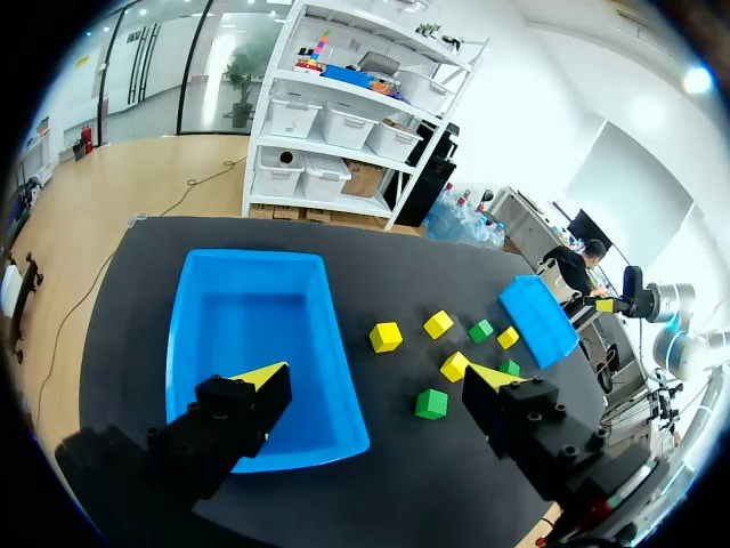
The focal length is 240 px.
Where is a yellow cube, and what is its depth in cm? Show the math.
Location: (386, 337)
Endpoints: (371, 339), (400, 335)
Span in the image = sqrt((400 - 371)^2 + (339 - 335)^2) = 29 px
True span: about 4.0 cm
Depth = focal length * true span / span in the image = 240 * 4.0 / 29 = 33.1 cm
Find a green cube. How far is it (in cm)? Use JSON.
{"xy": [431, 404], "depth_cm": 26.0}
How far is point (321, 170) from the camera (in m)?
1.348
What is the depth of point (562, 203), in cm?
280.0
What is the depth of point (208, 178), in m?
1.490
